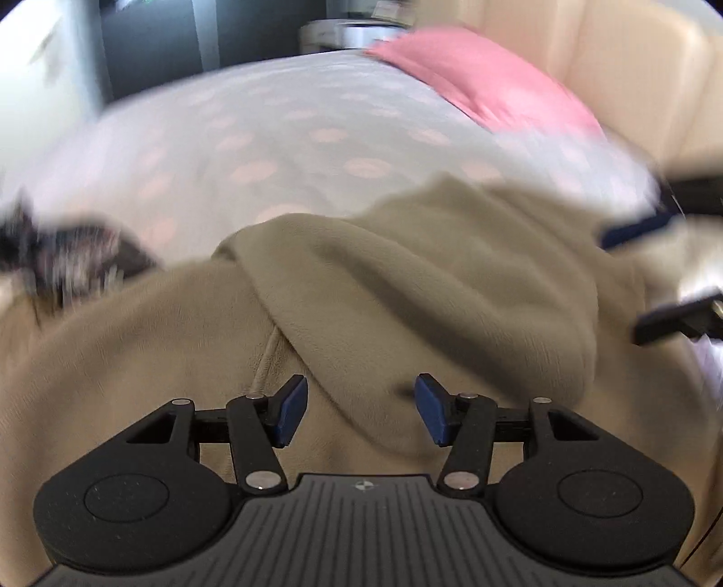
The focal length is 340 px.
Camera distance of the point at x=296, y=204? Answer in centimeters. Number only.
42
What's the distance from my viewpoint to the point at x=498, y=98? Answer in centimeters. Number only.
67
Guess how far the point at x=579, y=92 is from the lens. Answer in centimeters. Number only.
79
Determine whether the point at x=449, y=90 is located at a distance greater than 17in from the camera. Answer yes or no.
yes
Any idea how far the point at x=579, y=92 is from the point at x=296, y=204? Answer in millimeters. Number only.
1066
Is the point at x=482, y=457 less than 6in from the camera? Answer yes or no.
yes
